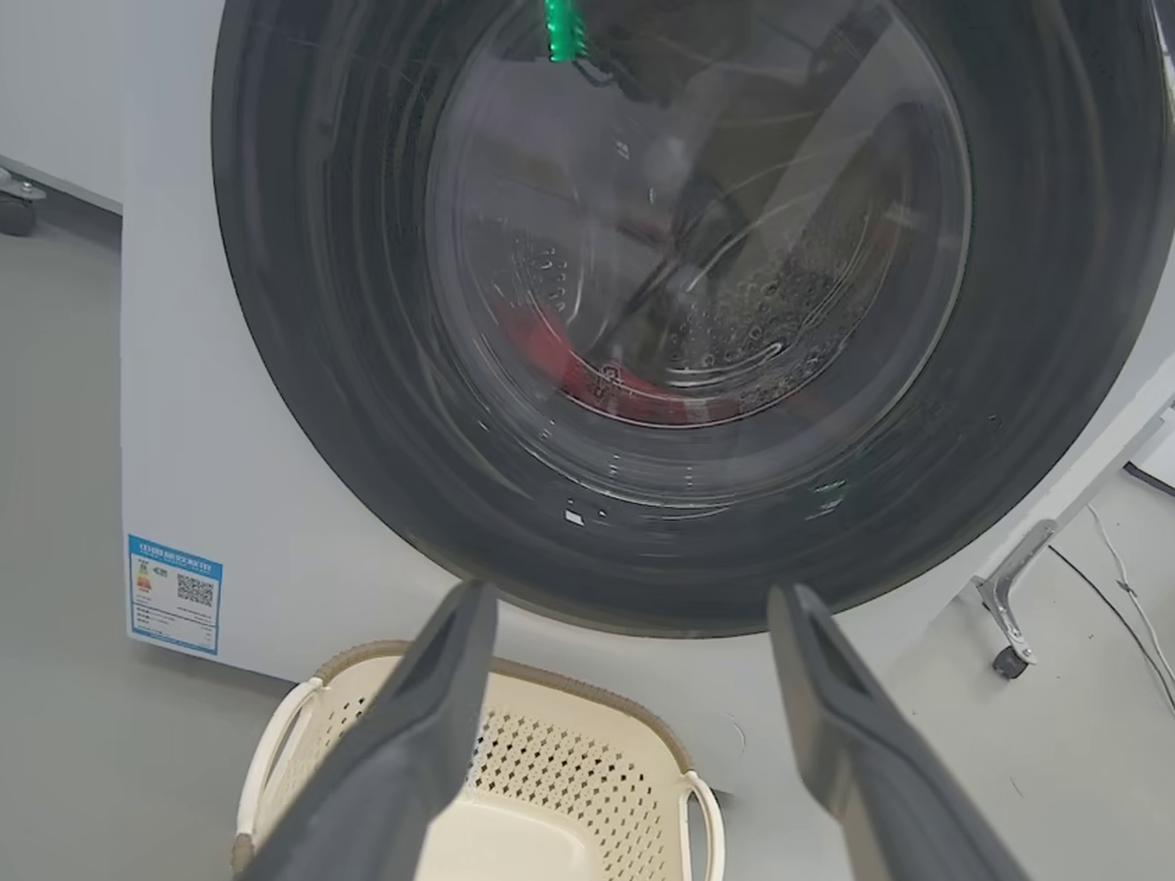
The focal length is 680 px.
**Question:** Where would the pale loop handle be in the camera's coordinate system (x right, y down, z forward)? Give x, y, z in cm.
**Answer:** (-20.2, 11.5, 40.1)

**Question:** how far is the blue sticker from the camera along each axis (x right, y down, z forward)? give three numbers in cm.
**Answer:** (-33.3, 6.1, 47.5)

